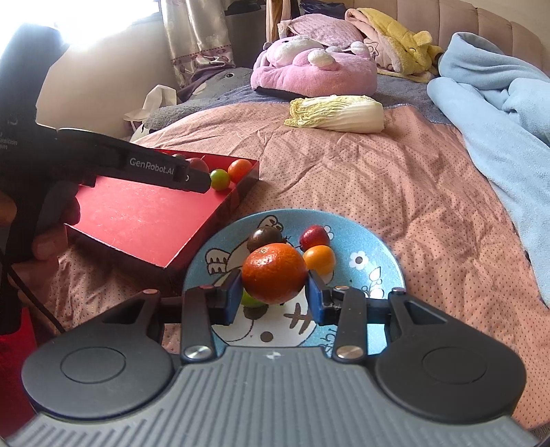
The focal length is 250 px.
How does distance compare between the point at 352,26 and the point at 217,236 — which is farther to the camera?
the point at 352,26

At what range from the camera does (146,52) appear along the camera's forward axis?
1210 millimetres

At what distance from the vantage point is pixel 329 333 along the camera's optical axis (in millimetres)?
204

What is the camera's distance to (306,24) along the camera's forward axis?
1052 mm

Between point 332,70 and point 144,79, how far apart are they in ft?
4.228

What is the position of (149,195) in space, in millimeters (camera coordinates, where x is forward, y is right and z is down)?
(370, -195, -30)

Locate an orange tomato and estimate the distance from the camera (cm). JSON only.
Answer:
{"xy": [320, 258], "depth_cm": 24.1}

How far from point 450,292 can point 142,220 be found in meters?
0.387

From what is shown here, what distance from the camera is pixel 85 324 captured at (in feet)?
0.185

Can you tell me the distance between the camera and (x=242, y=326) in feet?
0.704

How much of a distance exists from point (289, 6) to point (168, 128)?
1.208 meters

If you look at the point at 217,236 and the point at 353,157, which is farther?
the point at 353,157

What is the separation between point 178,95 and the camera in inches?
52.76

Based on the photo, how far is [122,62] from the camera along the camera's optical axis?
43.37 inches

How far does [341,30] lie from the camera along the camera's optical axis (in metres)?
1.007

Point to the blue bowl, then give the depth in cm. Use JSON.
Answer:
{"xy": [374, 248], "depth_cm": 25.2}

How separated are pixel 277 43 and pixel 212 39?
952 mm

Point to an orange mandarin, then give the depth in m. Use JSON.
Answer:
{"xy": [273, 272], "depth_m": 0.123}

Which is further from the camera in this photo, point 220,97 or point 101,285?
point 220,97

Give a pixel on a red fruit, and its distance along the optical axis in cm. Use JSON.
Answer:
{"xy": [312, 236], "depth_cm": 26.6}

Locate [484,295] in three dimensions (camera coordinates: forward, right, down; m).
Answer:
(0.187, 0.214, 0.082)

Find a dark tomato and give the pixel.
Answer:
(263, 237)
